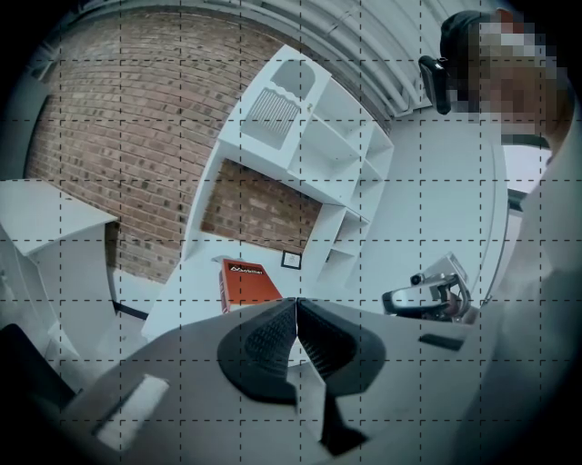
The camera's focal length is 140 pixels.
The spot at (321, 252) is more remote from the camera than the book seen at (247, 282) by 42 centimetres.
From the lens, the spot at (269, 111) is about 46 centimetres away.
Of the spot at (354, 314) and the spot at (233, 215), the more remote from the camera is the spot at (233, 215).
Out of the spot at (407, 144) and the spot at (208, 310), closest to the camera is the spot at (208, 310).
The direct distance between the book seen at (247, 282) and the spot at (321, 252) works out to 53 centimetres.
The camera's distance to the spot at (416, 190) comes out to 92 centimetres.
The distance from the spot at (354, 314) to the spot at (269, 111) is 69 centimetres.
